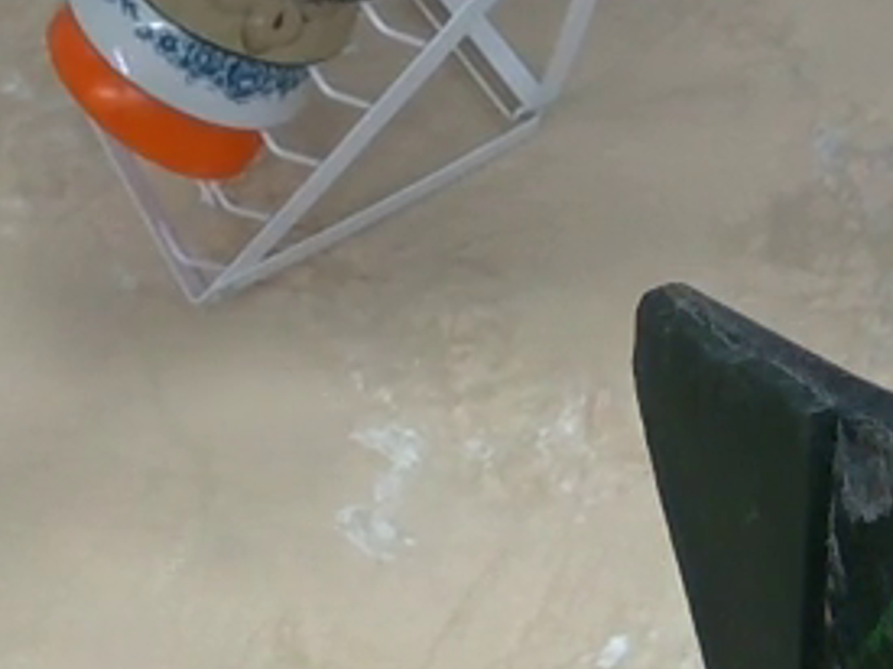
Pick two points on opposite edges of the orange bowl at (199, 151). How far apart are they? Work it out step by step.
True size ≈ 9.8 cm
Edge pixels: (49, 46), (239, 171)
Size in the image = √((239 - 49)² + (171 - 46)²) = 227 px
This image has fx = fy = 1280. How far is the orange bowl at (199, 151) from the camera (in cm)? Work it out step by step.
Distance = focal length · true size / size in the image = 1280 · 9.8 / 227 = 55.3 cm
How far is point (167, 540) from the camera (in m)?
0.569
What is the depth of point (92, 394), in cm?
60.8
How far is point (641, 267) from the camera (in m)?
0.595
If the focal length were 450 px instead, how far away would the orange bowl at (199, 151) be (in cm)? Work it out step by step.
Distance = focal length · true size / size in the image = 450 · 9.8 / 227 = 19.4 cm
